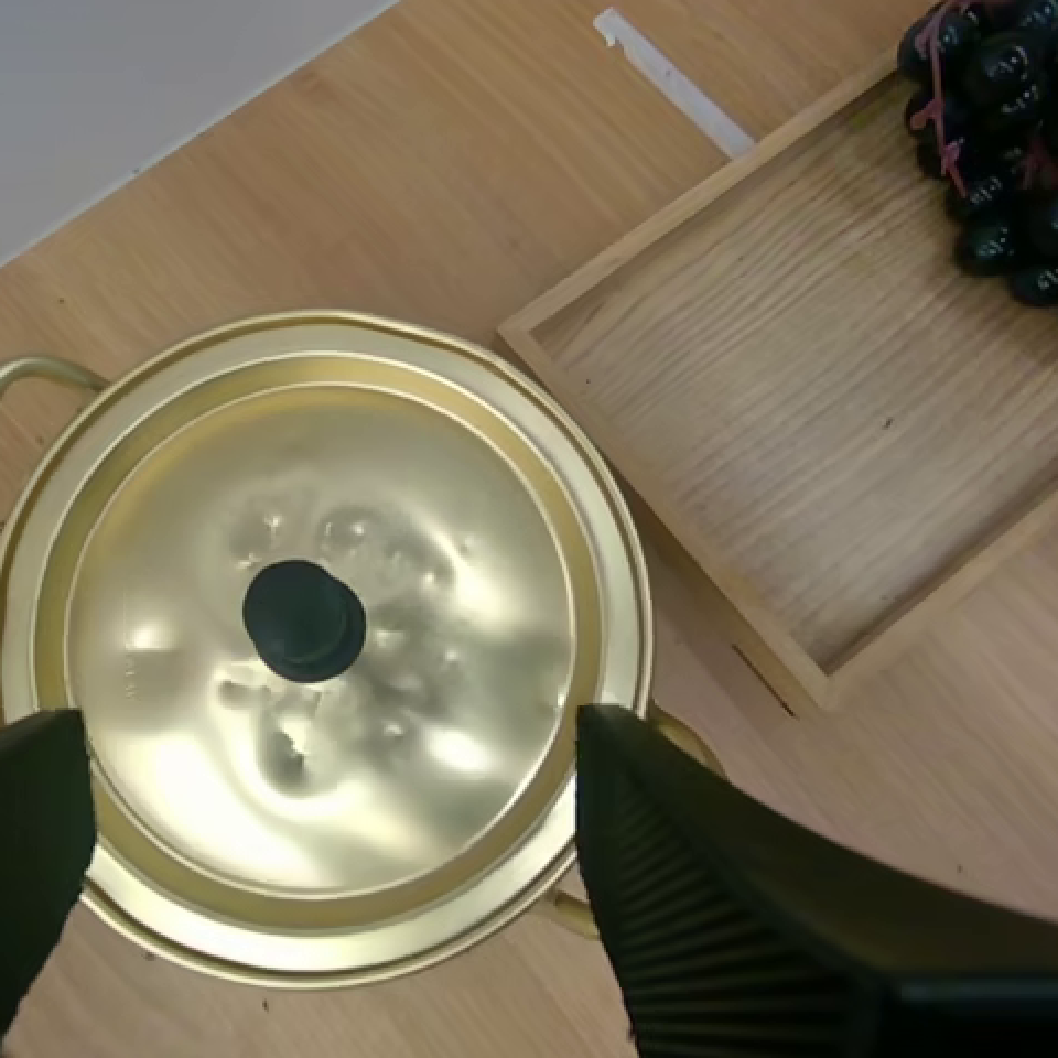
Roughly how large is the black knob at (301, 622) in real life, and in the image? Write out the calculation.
Physical size ~ 2.4 cm
Opposite edges: (269, 667), (334, 578)
Apparent size = sqrt((334 - 269)**2 + (667 - 578)**2) = 110 px
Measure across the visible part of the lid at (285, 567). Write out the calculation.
Physical size ~ 16.8 cm
Opposite edges: (169, 351), (482, 934)
Apparent size = sqrt((482 - 169)**2 + (934 - 351)**2) = 662 px
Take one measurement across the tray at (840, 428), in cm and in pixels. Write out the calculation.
Physical size ~ 15.7 cm
Opposite edges: (689, 195), (985, 573)
Apparent size = sqrt((985 - 689)**2 + (573 - 195)**2) = 480 px
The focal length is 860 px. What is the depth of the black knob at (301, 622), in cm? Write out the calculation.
Distance from the camera = focal length * physical size / apparent size = 860 * 2.4 / 110 = 18.8 cm
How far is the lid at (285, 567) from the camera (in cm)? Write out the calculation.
Distance from the camera = focal length * physical size / apparent size = 860 * 16.8 / 662 = 21.8 cm
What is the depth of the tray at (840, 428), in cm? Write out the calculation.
Distance from the camera = focal length * physical size / apparent size = 860 * 15.7 / 480 = 28.1 cm
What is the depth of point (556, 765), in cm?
20.9
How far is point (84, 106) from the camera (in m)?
0.328
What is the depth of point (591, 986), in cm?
26.2
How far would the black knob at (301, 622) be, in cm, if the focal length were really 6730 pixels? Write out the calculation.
Distance from the camera = focal length * physical size / apparent size = 6730 * 2.4 / 110 = 146.8 cm
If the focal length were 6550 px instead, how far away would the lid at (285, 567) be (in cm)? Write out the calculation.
Distance from the camera = focal length * physical size / apparent size = 6550 * 16.8 / 662 = 166.2 cm
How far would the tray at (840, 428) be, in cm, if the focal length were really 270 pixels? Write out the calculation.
Distance from the camera = focal length * physical size / apparent size = 270 * 15.7 / 480 = 8.8 cm
